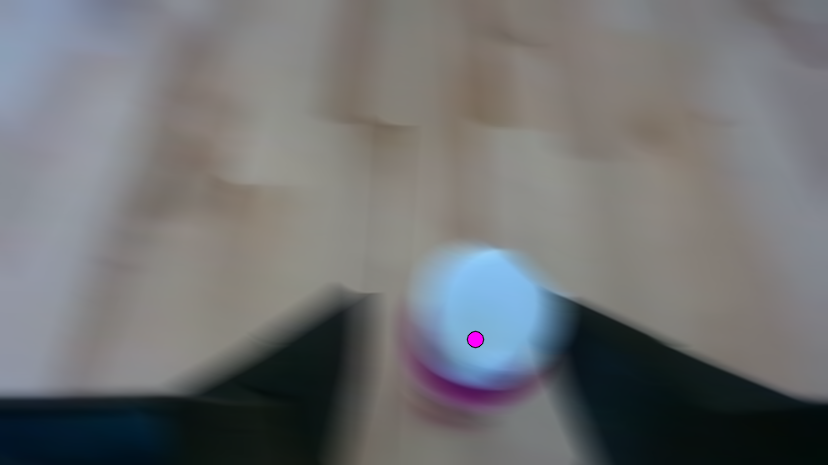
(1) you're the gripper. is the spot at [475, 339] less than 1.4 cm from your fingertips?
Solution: No
